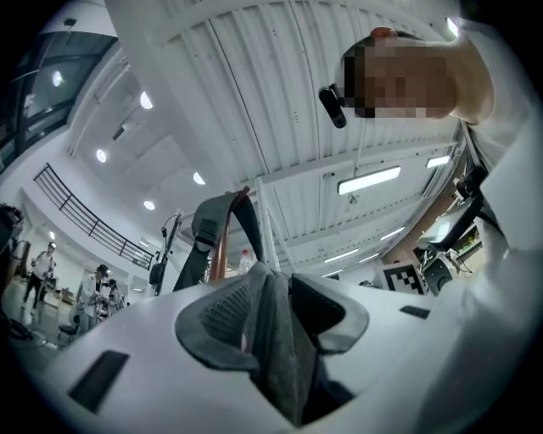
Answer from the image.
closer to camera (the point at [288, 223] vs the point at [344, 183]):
The point at [344, 183].
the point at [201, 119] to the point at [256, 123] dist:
0.6 m.
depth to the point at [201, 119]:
1.0 m.
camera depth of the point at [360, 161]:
1.5 m.
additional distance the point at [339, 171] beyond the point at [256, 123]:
0.6 m.
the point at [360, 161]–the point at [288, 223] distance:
1.7 m.
